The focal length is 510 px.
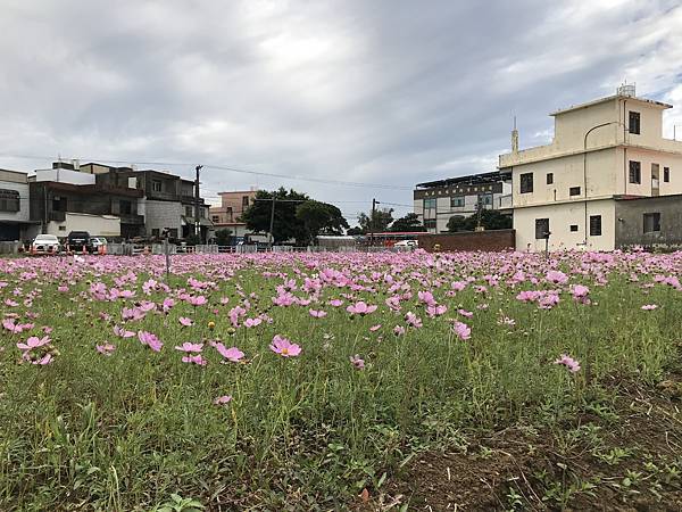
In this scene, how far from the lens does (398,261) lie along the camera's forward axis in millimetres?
5438

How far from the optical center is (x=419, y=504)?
1.33 m

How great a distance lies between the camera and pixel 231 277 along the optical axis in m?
5.02

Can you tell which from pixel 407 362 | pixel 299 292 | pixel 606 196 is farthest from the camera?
pixel 606 196

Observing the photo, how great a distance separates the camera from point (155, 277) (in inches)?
189

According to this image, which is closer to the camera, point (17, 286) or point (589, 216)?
point (17, 286)

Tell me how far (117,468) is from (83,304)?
2282 millimetres

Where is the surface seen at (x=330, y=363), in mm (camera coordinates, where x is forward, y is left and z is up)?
(2066, 44, -434)

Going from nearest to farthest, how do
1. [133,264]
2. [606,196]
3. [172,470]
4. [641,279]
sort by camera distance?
[172,470] < [641,279] < [133,264] < [606,196]

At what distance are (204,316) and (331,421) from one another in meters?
1.49

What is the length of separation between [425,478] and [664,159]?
28.1 metres

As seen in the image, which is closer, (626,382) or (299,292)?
(626,382)

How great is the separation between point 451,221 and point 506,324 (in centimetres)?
5196

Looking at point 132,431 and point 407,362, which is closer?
point 132,431

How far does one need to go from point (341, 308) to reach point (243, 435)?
4.15 feet

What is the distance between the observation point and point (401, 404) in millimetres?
1755

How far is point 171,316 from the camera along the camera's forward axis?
2889 millimetres

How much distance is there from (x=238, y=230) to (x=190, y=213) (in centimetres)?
1483

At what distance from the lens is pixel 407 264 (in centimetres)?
515

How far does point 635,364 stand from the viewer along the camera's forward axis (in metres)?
2.38

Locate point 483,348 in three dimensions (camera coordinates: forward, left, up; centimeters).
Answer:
(242, -68, -44)

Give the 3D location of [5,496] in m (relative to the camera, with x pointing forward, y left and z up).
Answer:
(1.26, 0.83, -0.59)

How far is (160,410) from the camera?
1586 mm
